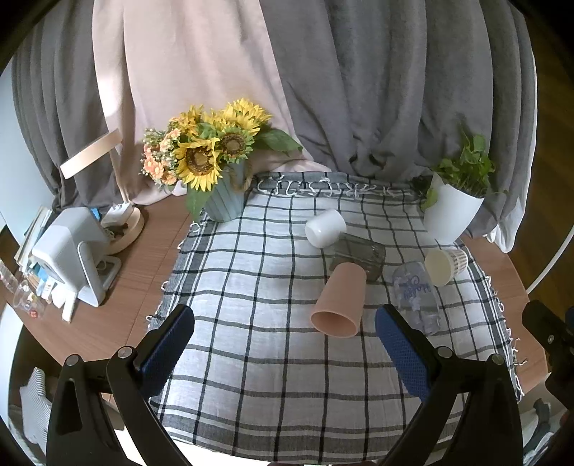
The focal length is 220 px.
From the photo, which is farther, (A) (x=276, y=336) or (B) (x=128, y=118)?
(B) (x=128, y=118)

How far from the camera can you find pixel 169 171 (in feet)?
1.082

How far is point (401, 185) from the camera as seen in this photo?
1.799 feet

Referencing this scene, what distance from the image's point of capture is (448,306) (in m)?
0.328

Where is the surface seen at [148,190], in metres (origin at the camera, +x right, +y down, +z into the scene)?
(-0.450, -0.174, 0.619)

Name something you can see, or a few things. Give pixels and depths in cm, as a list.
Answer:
- plaid paper cup [445,265]: 33.0 cm
- sunflower vase [224,200]: 46.9 cm
- white cup [324,227]: 41.3 cm
- white plant pot [452,212]: 37.8 cm
- checked cloth [250,286]: 38.8 cm
- pink cup [341,301]: 29.0 cm

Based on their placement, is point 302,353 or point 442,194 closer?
point 302,353

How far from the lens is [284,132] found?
1.572ft

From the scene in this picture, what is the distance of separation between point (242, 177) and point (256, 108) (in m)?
0.154

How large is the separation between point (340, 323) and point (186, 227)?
42.8 cm

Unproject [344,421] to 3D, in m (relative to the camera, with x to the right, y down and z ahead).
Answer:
(0.083, 0.244, 0.221)

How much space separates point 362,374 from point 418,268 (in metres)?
0.190

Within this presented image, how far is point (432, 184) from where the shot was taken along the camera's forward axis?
0.404m

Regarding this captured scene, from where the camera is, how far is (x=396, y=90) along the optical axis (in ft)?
1.120

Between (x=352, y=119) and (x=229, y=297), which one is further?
(x=352, y=119)

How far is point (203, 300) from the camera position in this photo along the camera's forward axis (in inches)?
14.52

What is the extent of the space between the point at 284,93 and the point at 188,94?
9.51 inches

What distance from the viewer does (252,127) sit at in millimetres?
379
